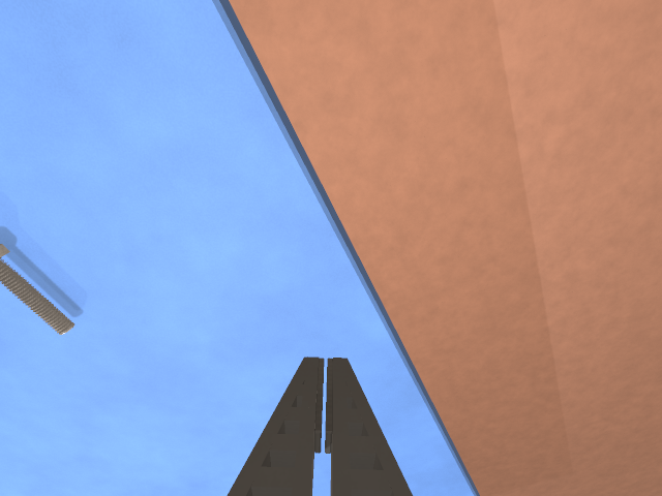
[request] closer to camera: pixel 593,207 or the bolt at 32,297?
[reply] the bolt at 32,297
[request] is pixel 140,22 more distant from the lens than pixel 581,191
[reply] no
[request] Find the real distance, not the image one, between the bolt at 32,297 and pixel 563,460.
[reply] 249.3 cm
[request] What is the range offset of pixel 572,365 behind pixel 26,51?
[reply] 124.6 cm
[request] Need to know the nearer one: pixel 31,65 or pixel 563,460.
[reply] pixel 31,65
